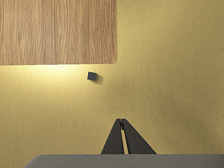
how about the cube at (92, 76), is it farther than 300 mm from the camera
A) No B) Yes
A
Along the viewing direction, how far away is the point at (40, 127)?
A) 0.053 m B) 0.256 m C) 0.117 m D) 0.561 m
B
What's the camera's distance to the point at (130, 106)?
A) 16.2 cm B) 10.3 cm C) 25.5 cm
C
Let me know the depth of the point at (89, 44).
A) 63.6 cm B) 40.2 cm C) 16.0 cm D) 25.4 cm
D
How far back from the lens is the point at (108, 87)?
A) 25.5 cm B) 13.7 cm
A
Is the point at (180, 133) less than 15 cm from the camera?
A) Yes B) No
B
